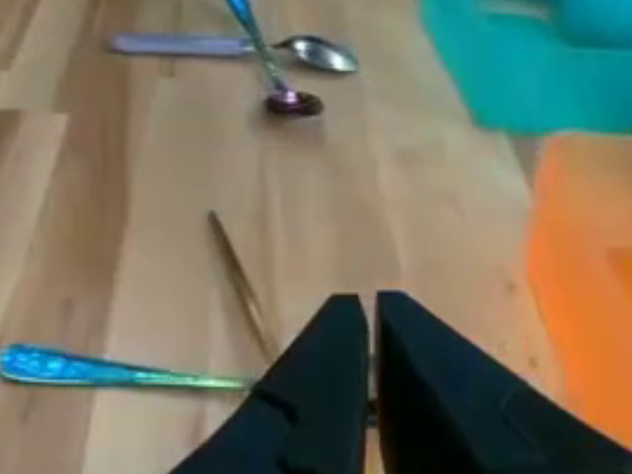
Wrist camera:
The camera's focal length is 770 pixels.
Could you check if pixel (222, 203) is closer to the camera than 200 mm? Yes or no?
no
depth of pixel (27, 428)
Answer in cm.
Roughly 29.0 cm.
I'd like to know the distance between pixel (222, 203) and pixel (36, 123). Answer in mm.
121 mm
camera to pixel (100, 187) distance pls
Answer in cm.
It's roughly 39.3 cm from the lens.
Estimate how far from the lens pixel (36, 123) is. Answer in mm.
425 mm.
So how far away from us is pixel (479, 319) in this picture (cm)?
Maybe 36.7 cm.
